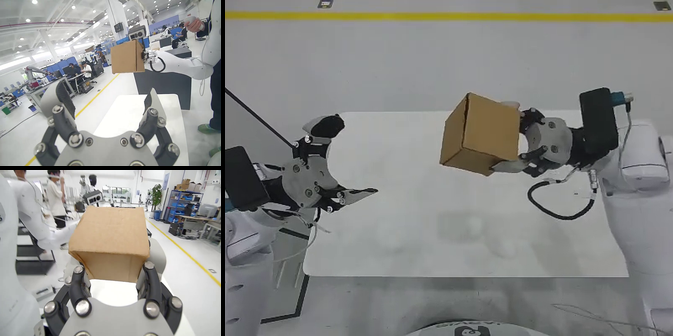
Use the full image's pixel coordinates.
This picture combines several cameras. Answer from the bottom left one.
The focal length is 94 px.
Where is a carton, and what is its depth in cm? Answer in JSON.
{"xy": [109, 237], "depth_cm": 9.3}
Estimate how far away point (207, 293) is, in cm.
137.5
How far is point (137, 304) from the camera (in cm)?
6.2
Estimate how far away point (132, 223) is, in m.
0.104
